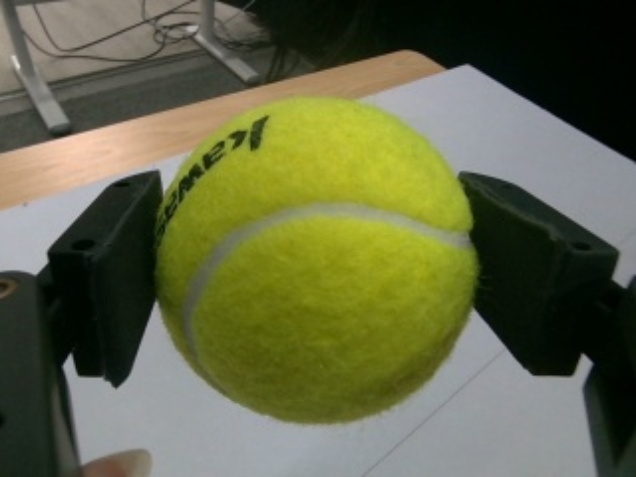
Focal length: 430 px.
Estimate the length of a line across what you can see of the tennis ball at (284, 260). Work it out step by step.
True size ≈ 6.6 cm
Edges: (158, 260), (476, 260)
Apparent size = 476 - 158 = 318 px
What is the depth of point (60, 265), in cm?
7.4
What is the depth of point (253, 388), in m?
0.083
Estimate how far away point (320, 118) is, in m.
0.084
